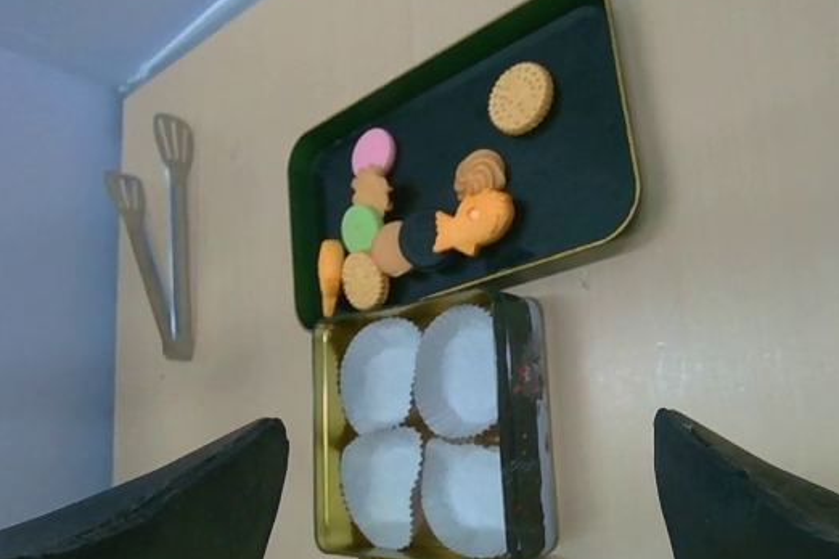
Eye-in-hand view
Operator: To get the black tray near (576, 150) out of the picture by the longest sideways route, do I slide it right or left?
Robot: left
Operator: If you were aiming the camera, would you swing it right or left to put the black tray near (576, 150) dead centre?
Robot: right
